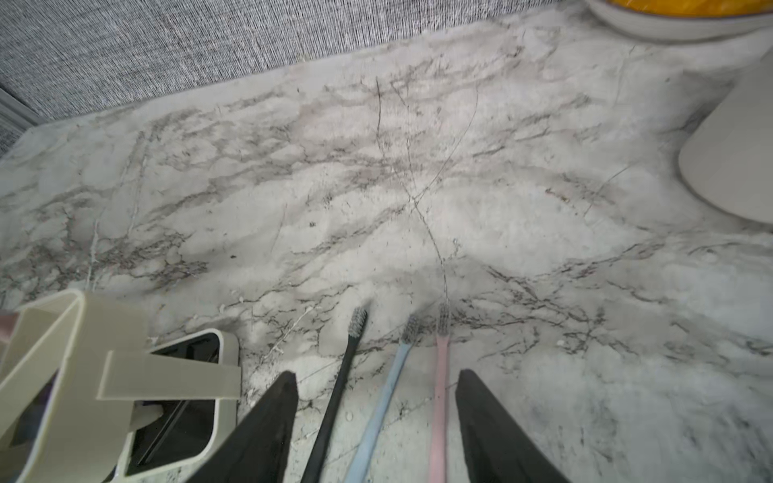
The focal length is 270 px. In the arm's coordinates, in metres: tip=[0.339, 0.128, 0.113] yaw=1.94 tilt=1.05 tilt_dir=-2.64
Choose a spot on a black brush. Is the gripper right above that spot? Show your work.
Black brush: at (334, 402)
Spot straight below the gripper: (412, 404)
Error right in the image ≈ -0.053 m
Error up in the image ≈ 0.000 m
Image right, in the arm's axes = (cos(yaw), sin(yaw)) = (cos(1.94), sin(1.94)) = (-0.361, 0.933)
Image up, in the arm's axes = (-sin(yaw), cos(yaw)) = (-0.933, -0.361)
Move = error right × image right + error up × image up = -0.053 × (-0.361, 0.933) + 0.000 × (-0.933, -0.361) = (0.019, -0.049) m
Goal = tip + move = (0.339, 0.128) + (0.019, -0.049) = (0.358, 0.079) m
Length of the move = √(0.019² + (-0.049)²) = 0.053 m
Lined up (within 0.02 m)? 0.053 ≥ 0.02, so no
